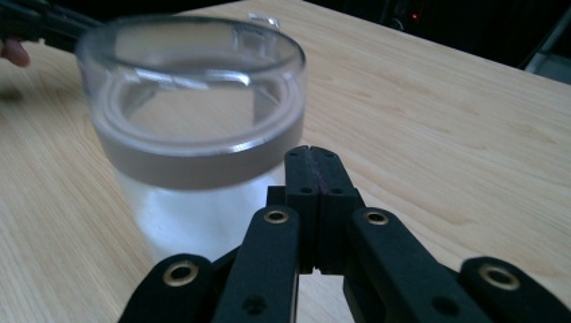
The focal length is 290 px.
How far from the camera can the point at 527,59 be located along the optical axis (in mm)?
1270

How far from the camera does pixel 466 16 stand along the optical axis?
1348 millimetres

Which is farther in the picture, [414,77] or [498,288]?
[414,77]

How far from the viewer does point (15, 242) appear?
156mm

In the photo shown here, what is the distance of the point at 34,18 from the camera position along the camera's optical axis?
0.680ft

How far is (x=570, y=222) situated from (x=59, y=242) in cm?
31.9

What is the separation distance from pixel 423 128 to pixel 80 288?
0.912ft

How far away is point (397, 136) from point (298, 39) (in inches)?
9.11

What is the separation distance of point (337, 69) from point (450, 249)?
9.51 inches

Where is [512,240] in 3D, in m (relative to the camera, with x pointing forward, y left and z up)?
(0.184, -0.144, -0.050)

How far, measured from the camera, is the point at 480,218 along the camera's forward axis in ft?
0.64

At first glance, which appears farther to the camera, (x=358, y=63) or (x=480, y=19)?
(x=480, y=19)

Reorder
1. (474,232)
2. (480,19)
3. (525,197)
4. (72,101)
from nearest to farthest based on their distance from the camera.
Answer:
(474,232) → (525,197) → (72,101) → (480,19)

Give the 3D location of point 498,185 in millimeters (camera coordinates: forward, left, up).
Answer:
(221, -163, -18)

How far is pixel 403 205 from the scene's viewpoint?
198 mm

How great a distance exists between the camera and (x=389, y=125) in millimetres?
269

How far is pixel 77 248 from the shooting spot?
15.6 cm

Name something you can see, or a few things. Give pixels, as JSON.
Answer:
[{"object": "jar", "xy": [195, 121]}]
